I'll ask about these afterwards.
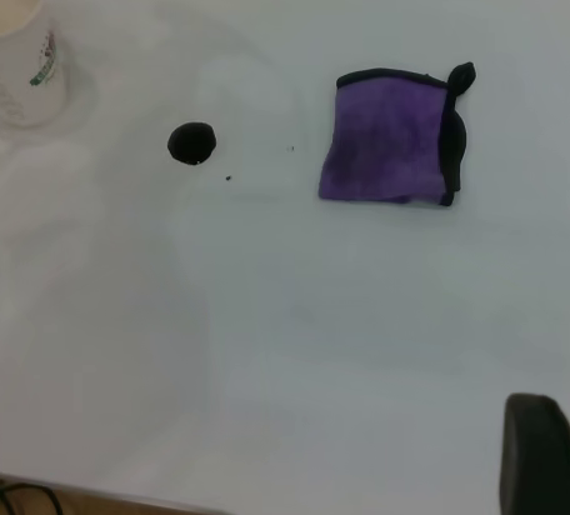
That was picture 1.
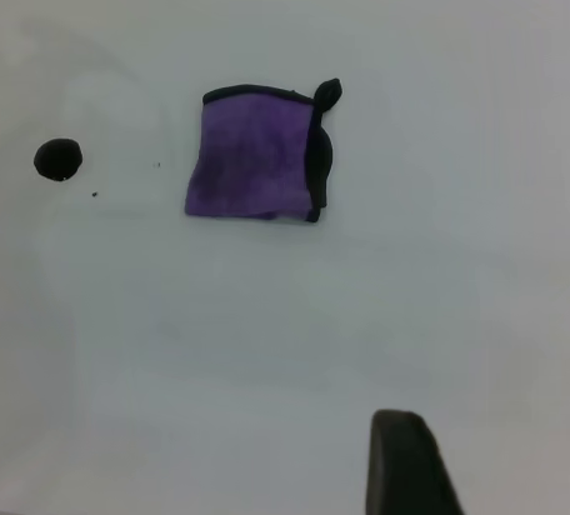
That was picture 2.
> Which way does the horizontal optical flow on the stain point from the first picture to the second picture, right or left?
left
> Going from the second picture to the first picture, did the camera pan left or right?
left
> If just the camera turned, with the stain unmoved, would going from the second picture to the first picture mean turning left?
yes
